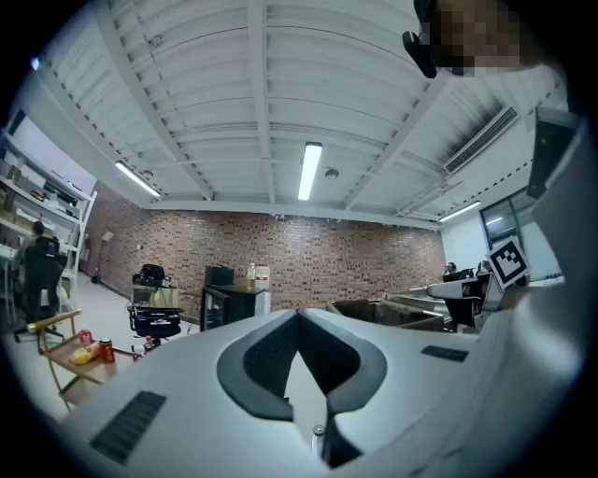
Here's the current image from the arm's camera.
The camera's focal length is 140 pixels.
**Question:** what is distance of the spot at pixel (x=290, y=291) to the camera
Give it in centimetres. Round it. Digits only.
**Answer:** 330

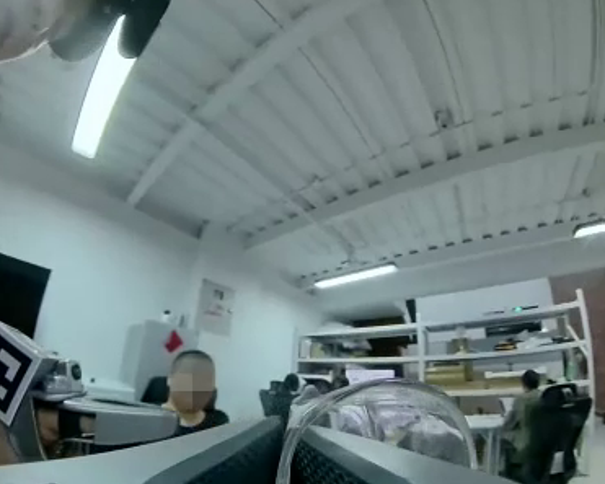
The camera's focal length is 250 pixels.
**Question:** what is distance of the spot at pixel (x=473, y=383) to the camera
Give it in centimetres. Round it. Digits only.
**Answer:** 305

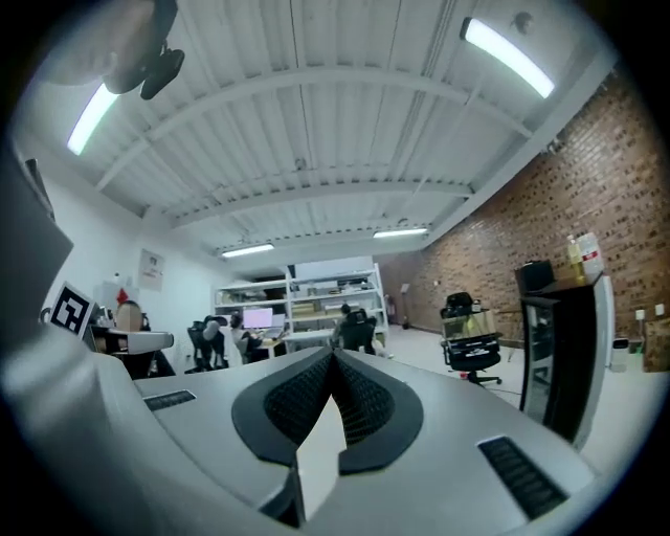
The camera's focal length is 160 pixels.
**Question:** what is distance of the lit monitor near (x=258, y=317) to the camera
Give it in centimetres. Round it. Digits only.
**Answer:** 387

